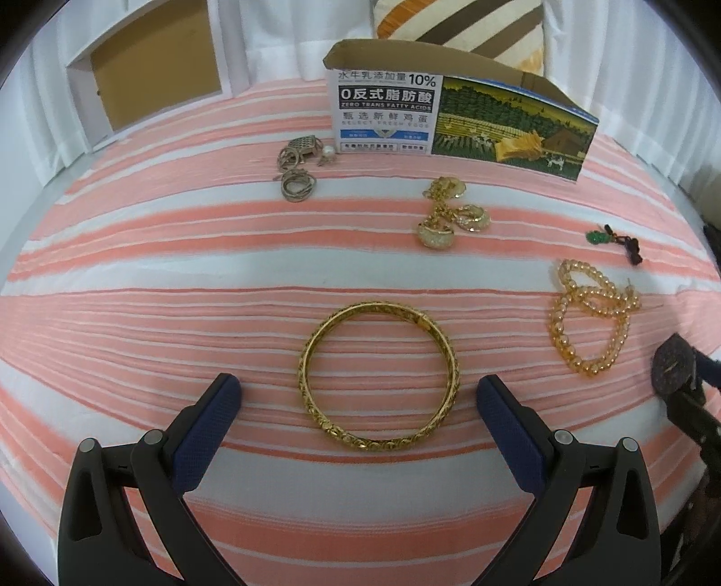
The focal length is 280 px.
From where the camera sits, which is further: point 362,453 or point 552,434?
point 362,453

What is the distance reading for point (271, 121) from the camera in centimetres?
28.6

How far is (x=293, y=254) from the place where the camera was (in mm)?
153

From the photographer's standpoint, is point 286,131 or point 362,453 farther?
point 286,131

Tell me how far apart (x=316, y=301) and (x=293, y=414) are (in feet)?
0.18

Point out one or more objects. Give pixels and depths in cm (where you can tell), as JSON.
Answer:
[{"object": "printed cardboard box", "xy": [459, 120], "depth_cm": 19.1}, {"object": "gold bangle", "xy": [377, 376]}]

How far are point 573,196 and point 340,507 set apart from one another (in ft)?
1.04

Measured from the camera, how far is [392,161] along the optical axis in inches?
8.44

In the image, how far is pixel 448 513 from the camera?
79 mm

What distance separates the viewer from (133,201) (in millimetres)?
202

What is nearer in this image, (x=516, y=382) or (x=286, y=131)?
(x=516, y=382)

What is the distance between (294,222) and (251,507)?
0.517ft

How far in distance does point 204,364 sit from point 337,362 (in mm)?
64

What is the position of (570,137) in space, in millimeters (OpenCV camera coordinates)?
(212, -159, 181)

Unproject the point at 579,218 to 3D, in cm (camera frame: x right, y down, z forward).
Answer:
(20.1, -7.1, 18.6)

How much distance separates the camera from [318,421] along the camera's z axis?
0.329 ft

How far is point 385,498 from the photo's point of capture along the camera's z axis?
84mm

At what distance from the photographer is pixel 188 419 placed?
7.1 cm
